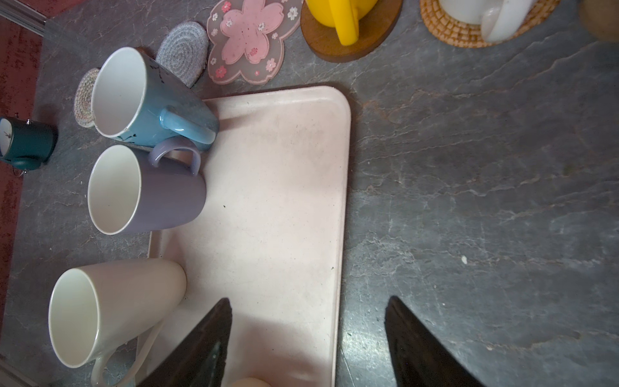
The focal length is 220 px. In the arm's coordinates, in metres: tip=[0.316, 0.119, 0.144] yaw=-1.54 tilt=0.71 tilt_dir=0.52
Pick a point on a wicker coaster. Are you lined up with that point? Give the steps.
Wicker coaster: at (458, 34)
Spot straight below the gripper: (357, 263)
Offset right in the picture: about 0.099 m
Offset up in the picture: about 0.197 m
Picture right, in the arm's axes = (cos(yaw), sin(yaw)) = (cos(-1.54), sin(-1.54)) = (0.031, -1.000)
Picture up, in the arm's axes = (-sin(yaw), cos(yaw)) = (1.000, 0.031)
Move = offset right * picture right + offset up * picture up = 0.099 * (0.031, -1.000) + 0.197 * (1.000, 0.031) = (0.200, -0.093) m
Target = tip + move = (0.316, 0.119) + (0.200, -0.093) = (0.516, 0.026) m
Distance to move = sqrt(0.200^2 + (-0.093)^2) = 0.221 m
Lined up (within 0.02 m)? 0.221 >= 0.02, so no
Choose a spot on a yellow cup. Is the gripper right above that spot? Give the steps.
Yellow cup: at (338, 14)
Spot straight below the gripper: (357, 263)
Offset right in the picture: about 0.005 m, ignoring height (the point only appears left of the landing spot because of the viewpoint)
Offset up in the picture: about 0.183 m
Picture right, in the arm's axes = (cos(yaw), sin(yaw)) = (cos(-1.54), sin(-1.54)) = (0.031, -1.000)
Picture up, in the arm's axes = (-sin(yaw), cos(yaw)) = (1.000, 0.031)
Move = offset right * picture right + offset up * picture up = 0.005 * (0.031, -1.000) + 0.183 * (1.000, 0.031) = (0.183, 0.001) m
Target = tip + move = (0.316, 0.119) + (0.183, 0.001) = (0.499, 0.120) m
Distance to move = sqrt(0.183^2 + 0.001^2) = 0.183 m
Lined up (within 0.02 m)? 0.183 >= 0.02, so no
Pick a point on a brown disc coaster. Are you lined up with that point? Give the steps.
Brown disc coaster: at (377, 23)
Spot straight below the gripper: (357, 263)
Offset right in the picture: about 0.030 m
Offset up in the picture: about 0.224 m
Picture right, in the arm's axes = (cos(yaw), sin(yaw)) = (cos(-1.54), sin(-1.54)) = (0.031, -1.000)
Picture up, in the arm's axes = (-sin(yaw), cos(yaw)) = (1.000, 0.031)
Move = offset right * picture right + offset up * picture up = 0.030 * (0.031, -1.000) + 0.224 * (1.000, 0.031) = (0.225, -0.023) m
Target = tip + move = (0.316, 0.119) + (0.225, -0.023) = (0.541, 0.096) m
Distance to move = sqrt(0.225^2 + (-0.023)^2) = 0.226 m
Lined up (within 0.02 m)? 0.226 >= 0.02, so no
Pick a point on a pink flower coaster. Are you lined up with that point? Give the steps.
Pink flower coaster: at (248, 27)
Spot straight below the gripper: (357, 263)
Offset right in the picture: about -0.132 m
Offset up in the picture: about 0.278 m
Picture right, in the arm's axes = (cos(yaw), sin(yaw)) = (cos(-1.54), sin(-1.54)) = (0.031, -1.000)
Picture up, in the arm's axes = (-sin(yaw), cos(yaw)) = (1.000, 0.031)
Move = offset right * picture right + offset up * picture up = -0.132 * (0.031, -1.000) + 0.278 * (1.000, 0.031) = (0.274, 0.141) m
Target = tip + move = (0.316, 0.119) + (0.274, 0.141) = (0.590, 0.260) m
Distance to move = sqrt(0.274^2 + 0.141^2) = 0.308 m
Lined up (within 0.02 m)? 0.308 >= 0.02, so no
